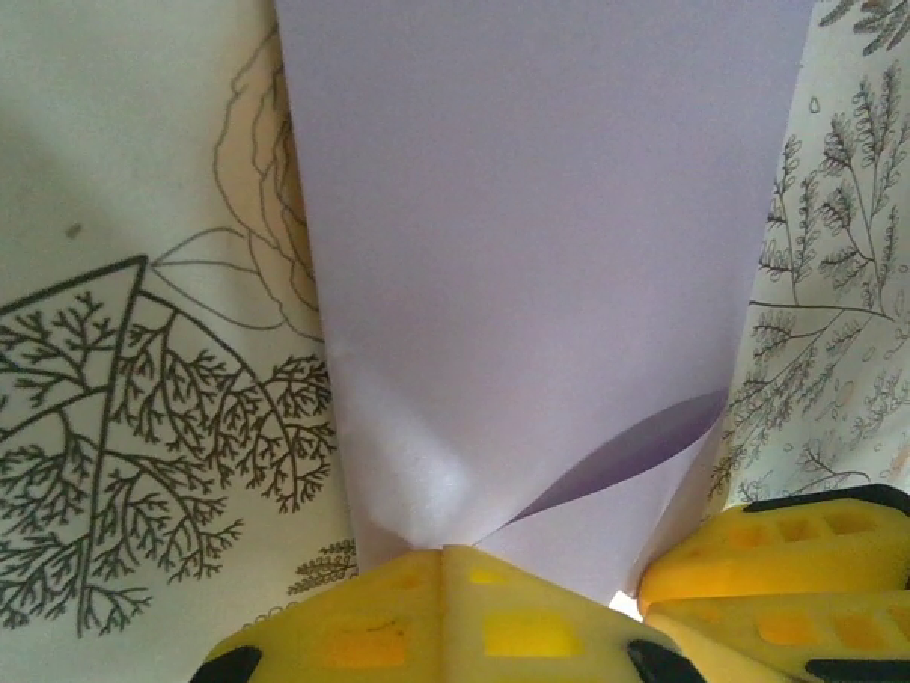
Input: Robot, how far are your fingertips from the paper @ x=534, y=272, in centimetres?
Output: 5.0 centimeters
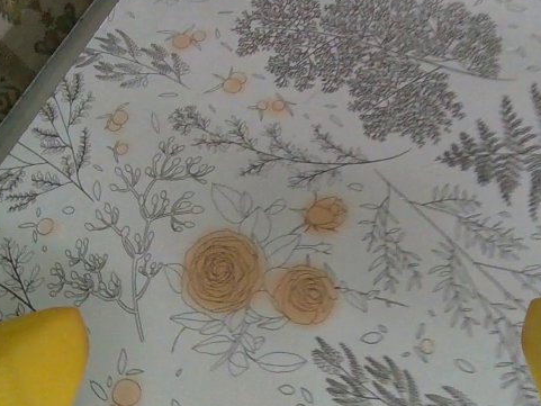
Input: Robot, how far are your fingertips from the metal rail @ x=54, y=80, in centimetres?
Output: 24.8 centimeters
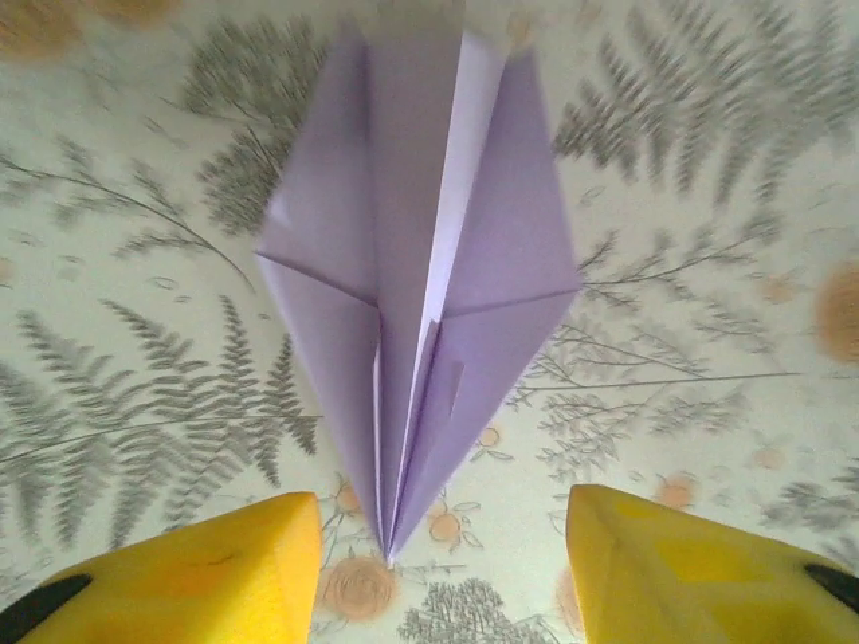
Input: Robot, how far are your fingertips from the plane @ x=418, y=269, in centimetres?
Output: 10.1 centimeters
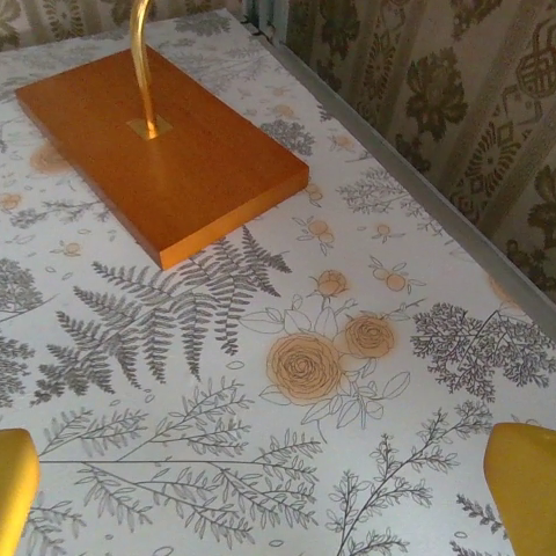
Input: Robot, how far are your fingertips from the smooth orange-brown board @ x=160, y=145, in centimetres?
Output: 26.6 centimeters
